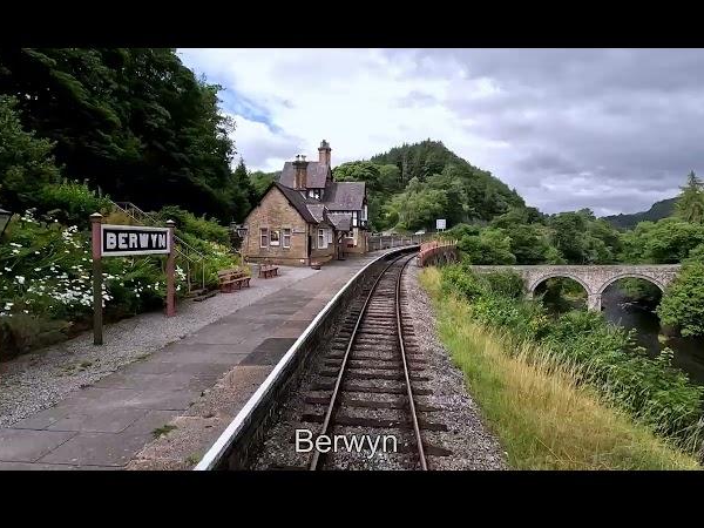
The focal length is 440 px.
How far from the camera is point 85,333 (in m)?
8.24

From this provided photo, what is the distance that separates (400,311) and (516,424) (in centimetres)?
759

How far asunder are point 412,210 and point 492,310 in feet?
155

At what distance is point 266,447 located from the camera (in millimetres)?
4328

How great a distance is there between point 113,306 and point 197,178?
16.8 metres

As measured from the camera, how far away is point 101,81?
1655 centimetres

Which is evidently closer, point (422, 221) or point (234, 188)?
point (234, 188)

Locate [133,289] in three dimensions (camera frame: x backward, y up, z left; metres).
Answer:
(-10.02, -0.58, 5.01)

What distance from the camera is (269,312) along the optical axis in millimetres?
10917

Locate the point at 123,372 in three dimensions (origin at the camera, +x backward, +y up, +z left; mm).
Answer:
(-6289, -1554, 3270)

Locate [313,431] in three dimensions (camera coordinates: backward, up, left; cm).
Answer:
(-485, -184, 42)

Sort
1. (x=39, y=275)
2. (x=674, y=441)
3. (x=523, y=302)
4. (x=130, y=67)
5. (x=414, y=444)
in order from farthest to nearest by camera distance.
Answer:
(x=130, y=67)
(x=523, y=302)
(x=39, y=275)
(x=674, y=441)
(x=414, y=444)

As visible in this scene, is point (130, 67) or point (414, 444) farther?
point (130, 67)

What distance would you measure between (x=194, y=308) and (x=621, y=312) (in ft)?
155

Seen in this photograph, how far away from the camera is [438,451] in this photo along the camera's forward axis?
4459 millimetres

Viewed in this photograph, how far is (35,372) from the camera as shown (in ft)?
20.2

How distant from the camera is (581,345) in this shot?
10.5m

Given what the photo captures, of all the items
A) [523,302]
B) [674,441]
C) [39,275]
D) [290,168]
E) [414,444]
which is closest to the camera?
[414,444]

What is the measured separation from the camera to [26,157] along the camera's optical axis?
1146 centimetres

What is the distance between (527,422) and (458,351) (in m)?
3.37

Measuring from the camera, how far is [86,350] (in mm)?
7282

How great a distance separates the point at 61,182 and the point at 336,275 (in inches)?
436

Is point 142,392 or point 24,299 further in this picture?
point 24,299
